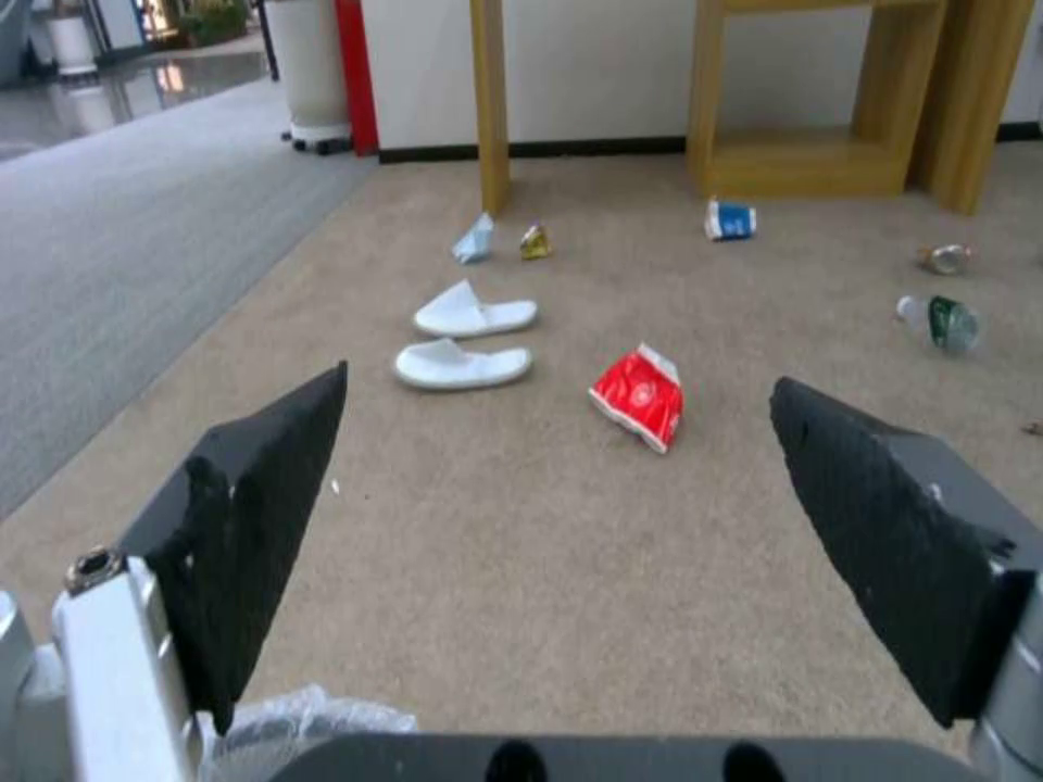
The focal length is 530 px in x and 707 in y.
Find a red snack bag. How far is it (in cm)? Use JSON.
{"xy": [639, 394], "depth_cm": 83.2}
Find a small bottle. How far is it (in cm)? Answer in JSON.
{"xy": [943, 318], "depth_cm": 91.6}
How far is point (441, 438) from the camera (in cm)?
85.4
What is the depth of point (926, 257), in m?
1.183
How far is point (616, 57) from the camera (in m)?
1.915
